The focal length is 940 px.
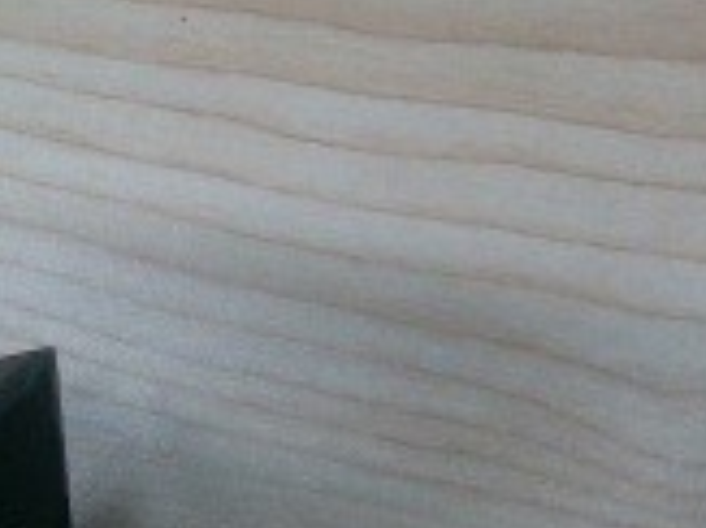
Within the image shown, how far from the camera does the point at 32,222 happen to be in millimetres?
122

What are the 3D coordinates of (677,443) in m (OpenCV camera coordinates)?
(0.037, 0.020, 0.105)

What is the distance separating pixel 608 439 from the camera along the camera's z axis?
0.105 metres

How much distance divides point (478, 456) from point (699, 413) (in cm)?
2.6

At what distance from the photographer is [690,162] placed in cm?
12.6

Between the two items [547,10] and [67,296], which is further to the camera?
[547,10]

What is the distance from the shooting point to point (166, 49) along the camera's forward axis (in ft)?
0.456

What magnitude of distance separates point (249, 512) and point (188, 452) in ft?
0.033

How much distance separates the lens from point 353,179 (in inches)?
4.94

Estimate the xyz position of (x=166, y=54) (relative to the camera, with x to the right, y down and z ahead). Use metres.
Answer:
(-0.027, -0.030, 0.138)

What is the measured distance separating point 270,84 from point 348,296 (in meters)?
0.037

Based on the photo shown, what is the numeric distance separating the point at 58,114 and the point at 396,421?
6.5 centimetres

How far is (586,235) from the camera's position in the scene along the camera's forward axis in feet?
0.394

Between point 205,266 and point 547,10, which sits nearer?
point 205,266

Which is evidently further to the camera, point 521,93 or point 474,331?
point 521,93

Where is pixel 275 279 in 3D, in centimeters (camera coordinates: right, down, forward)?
(-1.0, 0.2, 11.7)

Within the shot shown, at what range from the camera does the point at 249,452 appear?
104 mm

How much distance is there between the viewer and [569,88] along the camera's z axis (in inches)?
5.27

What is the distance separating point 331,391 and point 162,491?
2.2cm

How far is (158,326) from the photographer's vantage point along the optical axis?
0.113 metres

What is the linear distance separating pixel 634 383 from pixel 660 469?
0.011 m
